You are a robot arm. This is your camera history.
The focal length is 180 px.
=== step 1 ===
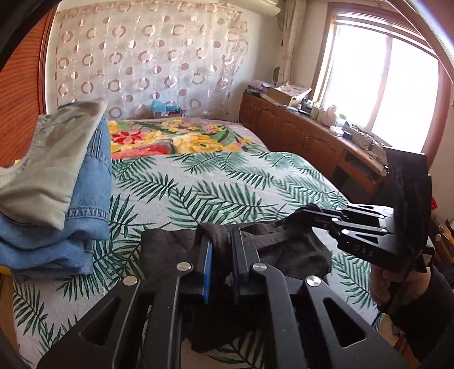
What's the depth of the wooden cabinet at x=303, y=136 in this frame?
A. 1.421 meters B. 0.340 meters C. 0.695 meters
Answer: A. 1.421 meters
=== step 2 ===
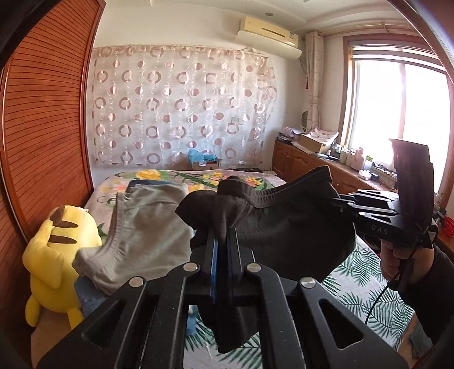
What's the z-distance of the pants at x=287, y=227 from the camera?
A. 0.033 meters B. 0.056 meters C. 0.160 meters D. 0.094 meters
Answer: C. 0.160 meters
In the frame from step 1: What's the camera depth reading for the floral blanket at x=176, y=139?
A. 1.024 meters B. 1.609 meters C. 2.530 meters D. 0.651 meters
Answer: A. 1.024 meters
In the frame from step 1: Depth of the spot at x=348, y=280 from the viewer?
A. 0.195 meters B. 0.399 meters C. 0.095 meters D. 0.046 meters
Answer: A. 0.195 meters
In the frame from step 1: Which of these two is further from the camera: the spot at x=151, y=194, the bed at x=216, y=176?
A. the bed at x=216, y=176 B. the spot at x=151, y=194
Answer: A. the bed at x=216, y=176
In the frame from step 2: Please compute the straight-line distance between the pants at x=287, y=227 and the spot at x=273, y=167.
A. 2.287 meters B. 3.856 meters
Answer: A. 2.287 meters
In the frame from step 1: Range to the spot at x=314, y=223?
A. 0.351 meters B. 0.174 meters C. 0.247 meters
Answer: B. 0.174 meters
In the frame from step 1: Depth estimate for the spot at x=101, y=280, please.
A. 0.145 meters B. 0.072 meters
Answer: A. 0.145 meters
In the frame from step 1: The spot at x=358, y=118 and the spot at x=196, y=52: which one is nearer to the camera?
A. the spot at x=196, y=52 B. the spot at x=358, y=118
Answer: B. the spot at x=358, y=118
